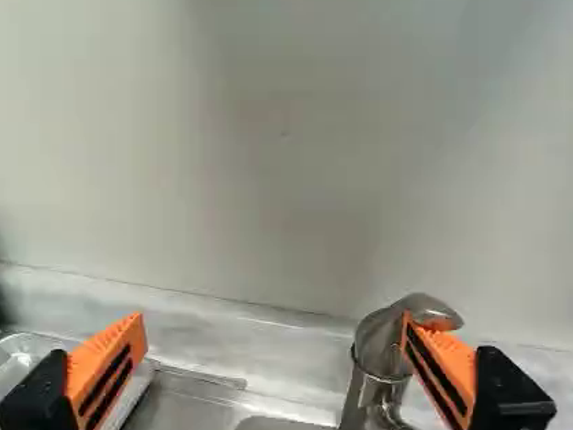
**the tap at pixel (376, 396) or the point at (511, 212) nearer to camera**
tap at pixel (376, 396)

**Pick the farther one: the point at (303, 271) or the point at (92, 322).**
point at (92, 322)

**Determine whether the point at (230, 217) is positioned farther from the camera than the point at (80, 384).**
yes

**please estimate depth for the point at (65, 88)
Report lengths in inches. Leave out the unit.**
12.2

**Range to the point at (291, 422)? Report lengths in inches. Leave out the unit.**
13.3

